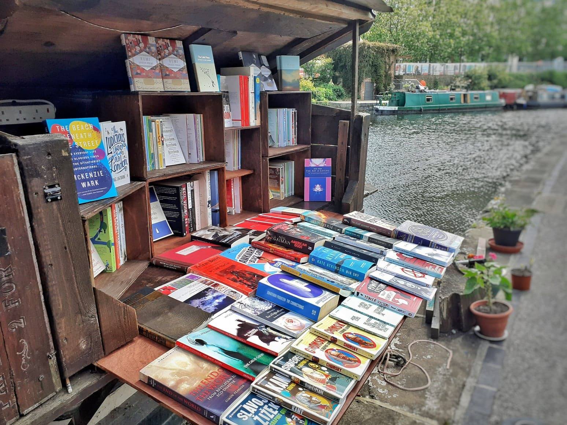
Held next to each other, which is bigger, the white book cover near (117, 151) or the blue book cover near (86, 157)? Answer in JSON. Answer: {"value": "blue book cover"}
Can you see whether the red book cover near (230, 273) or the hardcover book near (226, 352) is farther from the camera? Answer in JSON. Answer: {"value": "red book cover"}
